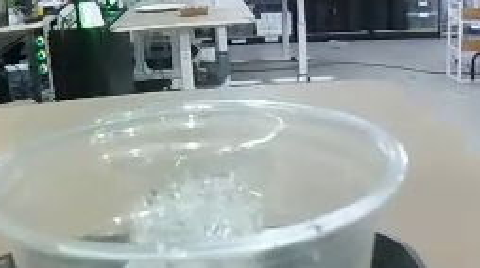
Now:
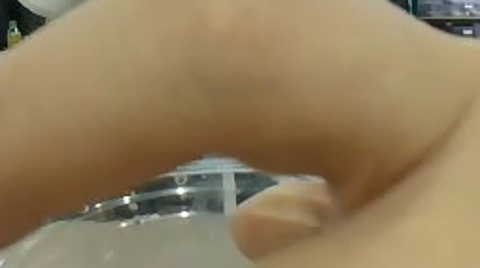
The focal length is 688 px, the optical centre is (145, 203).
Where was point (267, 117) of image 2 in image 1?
out of view
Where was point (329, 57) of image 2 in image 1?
out of view
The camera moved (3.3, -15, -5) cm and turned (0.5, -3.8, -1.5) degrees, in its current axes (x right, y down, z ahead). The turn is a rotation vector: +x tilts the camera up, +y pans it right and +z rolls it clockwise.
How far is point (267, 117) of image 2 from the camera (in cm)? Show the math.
In image 1: out of view, so can't triangulate
Estimated depth ≈ 7.7 cm
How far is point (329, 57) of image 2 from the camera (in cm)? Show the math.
In image 1: out of view, so can't triangulate
Estimated depth ≈ 7.6 cm
